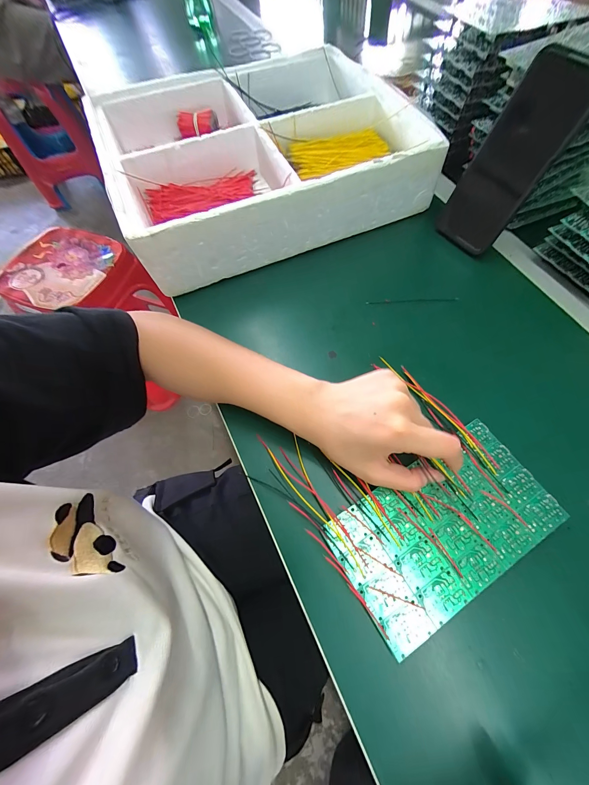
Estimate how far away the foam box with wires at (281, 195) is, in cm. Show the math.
Edge pixels: (117, 223), (431, 119)
Physical size ≈ 44.8 cm
Apparent size = √((431 - 117)² + (223 - 119)²) = 331 px
Focal length ≈ 290 px
Depth = focal length · physical size / apparent size = 290 · 44.8 / 331 = 39.3 cm
